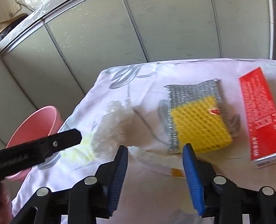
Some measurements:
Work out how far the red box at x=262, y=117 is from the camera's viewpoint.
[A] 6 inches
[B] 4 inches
[A]
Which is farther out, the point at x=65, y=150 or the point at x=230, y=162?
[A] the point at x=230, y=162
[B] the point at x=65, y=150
[B]
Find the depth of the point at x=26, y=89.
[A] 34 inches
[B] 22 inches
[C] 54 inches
[A]
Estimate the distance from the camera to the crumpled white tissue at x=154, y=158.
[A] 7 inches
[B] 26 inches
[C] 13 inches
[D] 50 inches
[A]
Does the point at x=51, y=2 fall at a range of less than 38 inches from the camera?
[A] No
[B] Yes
[B]
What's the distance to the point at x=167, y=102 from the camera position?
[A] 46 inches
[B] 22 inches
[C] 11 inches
[C]
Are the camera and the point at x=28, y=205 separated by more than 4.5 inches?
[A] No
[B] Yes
[A]
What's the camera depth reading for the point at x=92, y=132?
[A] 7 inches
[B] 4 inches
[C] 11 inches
[C]
